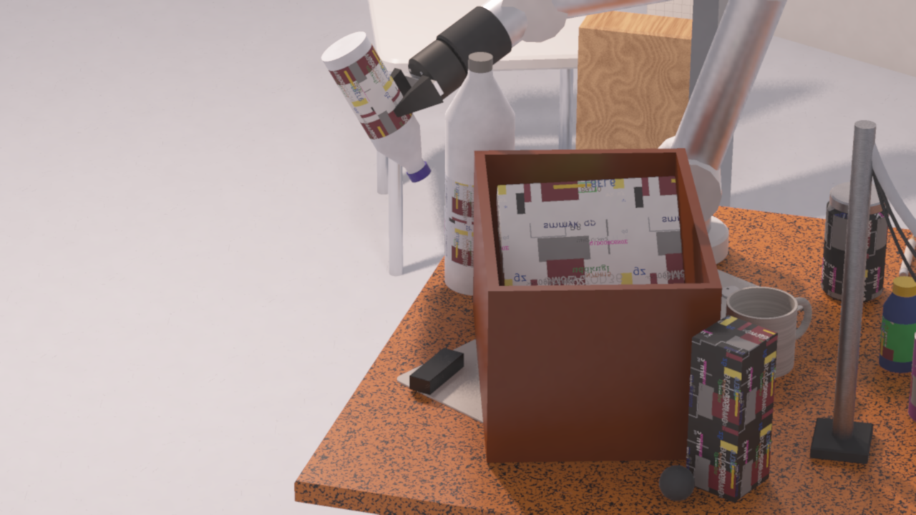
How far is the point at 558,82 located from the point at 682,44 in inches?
58.36

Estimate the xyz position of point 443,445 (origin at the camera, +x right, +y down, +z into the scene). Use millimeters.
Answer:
(-17, 218, 3244)

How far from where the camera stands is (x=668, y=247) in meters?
3.234

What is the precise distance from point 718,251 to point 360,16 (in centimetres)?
322.6

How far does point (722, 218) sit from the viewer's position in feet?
12.444

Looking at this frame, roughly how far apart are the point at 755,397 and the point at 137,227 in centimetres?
280.6

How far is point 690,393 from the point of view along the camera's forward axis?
10.229 feet

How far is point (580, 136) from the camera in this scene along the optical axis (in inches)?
199.49

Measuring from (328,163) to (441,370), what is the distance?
2.674 m

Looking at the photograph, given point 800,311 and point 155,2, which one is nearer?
point 800,311

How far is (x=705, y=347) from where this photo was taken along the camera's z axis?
3.080m

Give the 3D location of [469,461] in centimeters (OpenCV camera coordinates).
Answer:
(1.4, 23.4, 321.3)

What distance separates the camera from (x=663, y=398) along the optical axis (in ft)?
10.424

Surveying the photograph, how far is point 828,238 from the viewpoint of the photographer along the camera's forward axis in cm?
355.1

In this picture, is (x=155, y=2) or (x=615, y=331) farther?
(x=155, y=2)

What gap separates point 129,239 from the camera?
5.666 metres

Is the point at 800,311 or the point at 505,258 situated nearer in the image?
the point at 505,258

